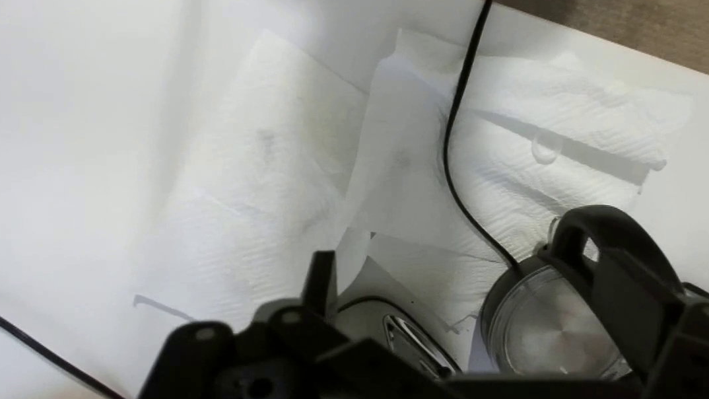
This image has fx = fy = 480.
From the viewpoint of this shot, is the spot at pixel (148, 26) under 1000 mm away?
yes
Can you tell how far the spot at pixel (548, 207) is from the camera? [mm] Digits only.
477
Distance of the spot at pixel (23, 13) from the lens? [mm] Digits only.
428
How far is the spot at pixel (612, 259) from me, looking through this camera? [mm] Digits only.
146
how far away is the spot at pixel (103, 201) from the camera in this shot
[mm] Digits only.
461
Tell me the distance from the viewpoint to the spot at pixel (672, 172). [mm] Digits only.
484
